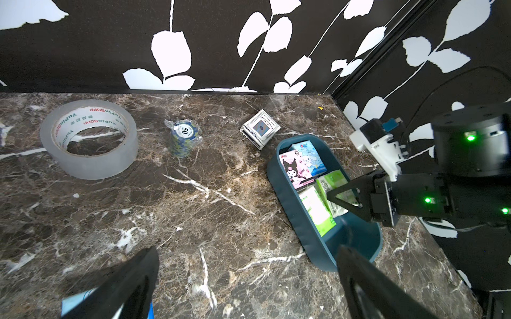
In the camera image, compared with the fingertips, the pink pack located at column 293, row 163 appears higher.
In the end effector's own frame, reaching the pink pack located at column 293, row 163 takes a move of 8.2 cm to the right, 8.2 cm down and 23.9 cm forward.
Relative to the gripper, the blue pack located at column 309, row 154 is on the right.
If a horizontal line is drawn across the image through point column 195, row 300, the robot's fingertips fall above it.
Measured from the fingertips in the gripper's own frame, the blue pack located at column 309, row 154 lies 12.5 cm to the right, 8.4 cm down and 27.9 cm forward.
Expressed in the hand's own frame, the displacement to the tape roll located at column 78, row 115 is 24.3 cm to the left, 2.0 cm up and 18.6 cm forward.
